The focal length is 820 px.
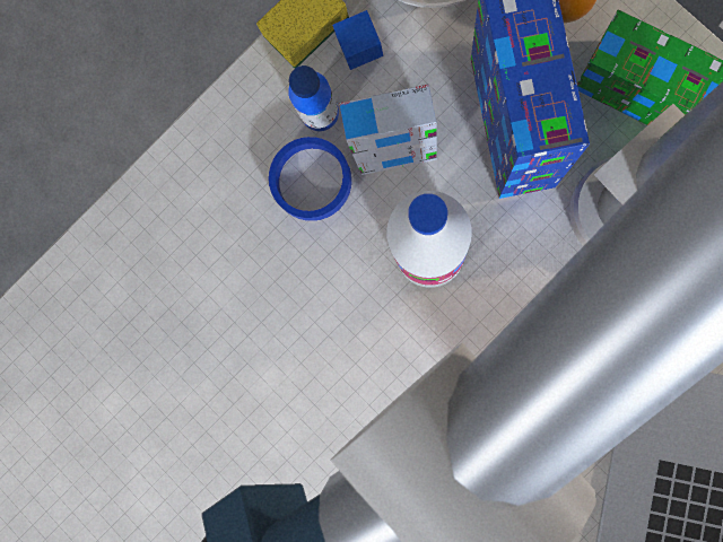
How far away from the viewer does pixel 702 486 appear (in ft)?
2.825

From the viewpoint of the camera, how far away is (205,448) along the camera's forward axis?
3.030 feet

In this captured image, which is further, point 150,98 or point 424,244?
point 150,98

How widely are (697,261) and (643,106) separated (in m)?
0.639

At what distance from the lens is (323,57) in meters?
0.948

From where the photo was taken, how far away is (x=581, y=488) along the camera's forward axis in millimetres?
384

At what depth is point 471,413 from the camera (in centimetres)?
35.6

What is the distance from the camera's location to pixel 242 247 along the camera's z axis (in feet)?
3.079

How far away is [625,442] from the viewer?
87.2cm

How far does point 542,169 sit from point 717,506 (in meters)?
0.403

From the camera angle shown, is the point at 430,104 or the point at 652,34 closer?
the point at 430,104

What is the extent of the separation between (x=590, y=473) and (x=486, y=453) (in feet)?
1.912

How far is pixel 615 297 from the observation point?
0.984 feet

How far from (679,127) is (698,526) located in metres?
0.518

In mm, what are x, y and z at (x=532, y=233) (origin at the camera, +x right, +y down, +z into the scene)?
(190, -42, 910)

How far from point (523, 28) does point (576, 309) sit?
1.541ft

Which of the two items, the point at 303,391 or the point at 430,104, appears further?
the point at 303,391

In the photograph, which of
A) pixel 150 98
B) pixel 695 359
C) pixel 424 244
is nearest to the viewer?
pixel 695 359

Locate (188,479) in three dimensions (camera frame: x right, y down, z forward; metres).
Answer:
(-0.195, 0.235, 0.922)

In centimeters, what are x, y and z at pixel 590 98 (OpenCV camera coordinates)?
(25.6, -19.3, 91.7)

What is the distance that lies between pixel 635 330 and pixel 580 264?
36 mm

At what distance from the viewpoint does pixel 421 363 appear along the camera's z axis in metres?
0.910

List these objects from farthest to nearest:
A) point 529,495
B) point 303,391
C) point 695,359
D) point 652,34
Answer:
point 303,391 > point 652,34 > point 529,495 > point 695,359
